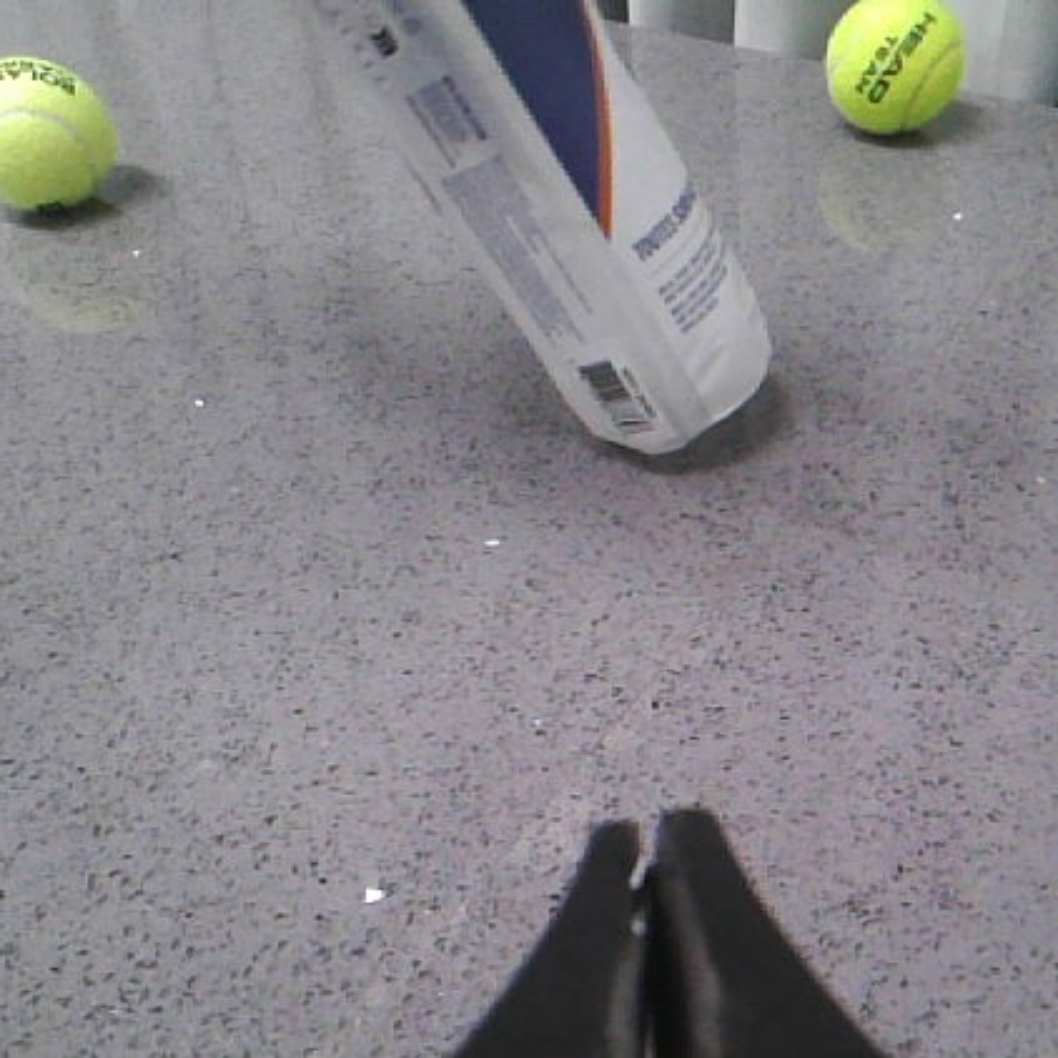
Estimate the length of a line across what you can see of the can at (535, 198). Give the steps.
Real size ≈ 7.0 cm
Endpoints: (460, 247), (658, 120)
Apparent size = sqrt((658 - 460)^2 + (247 - 120)^2) = 235 px
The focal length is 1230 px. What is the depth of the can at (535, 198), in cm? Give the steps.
Depth = focal length * real size / apparent size = 1230 * 7.0 / 235 = 36.6 cm
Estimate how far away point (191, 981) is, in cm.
29.4
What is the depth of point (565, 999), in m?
0.08
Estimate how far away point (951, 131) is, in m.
0.62
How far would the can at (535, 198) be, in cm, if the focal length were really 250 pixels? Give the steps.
Depth = focal length * real size / apparent size = 250 * 7.0 / 235 = 7.4 cm
